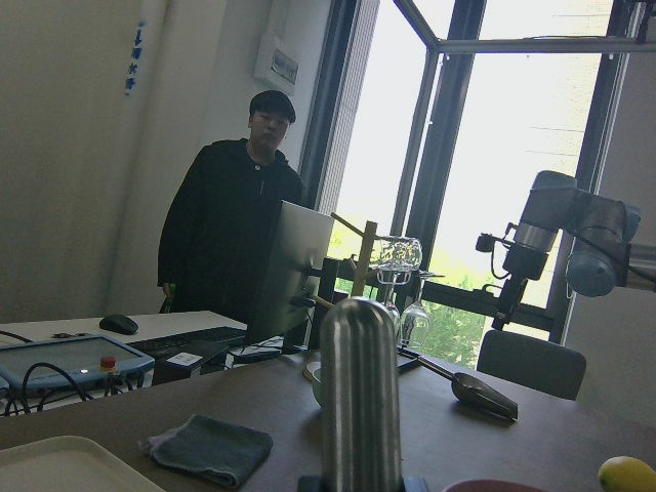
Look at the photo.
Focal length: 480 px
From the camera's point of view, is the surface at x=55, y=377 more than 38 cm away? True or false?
true
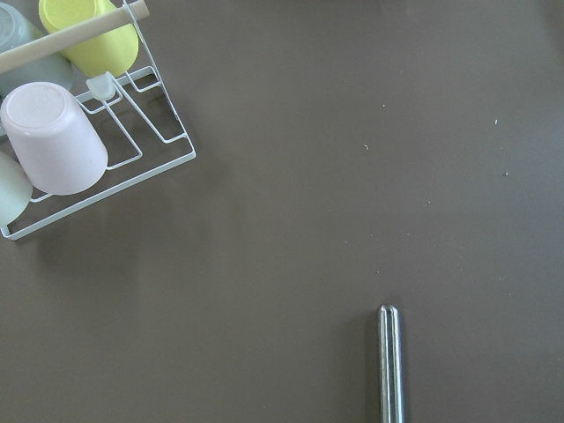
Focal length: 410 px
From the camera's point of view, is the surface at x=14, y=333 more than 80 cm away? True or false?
false
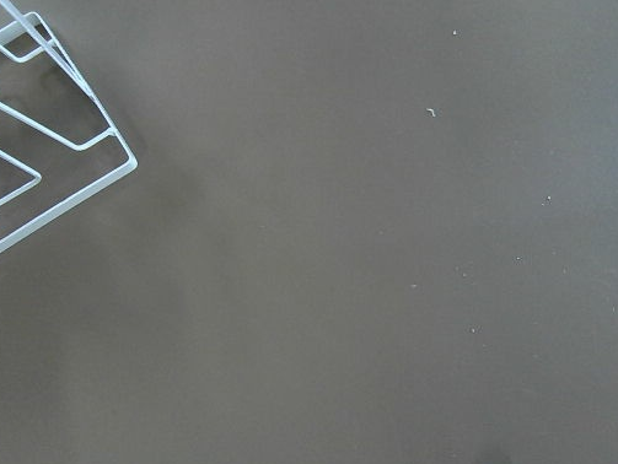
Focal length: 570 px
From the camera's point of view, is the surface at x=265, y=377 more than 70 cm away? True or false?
false
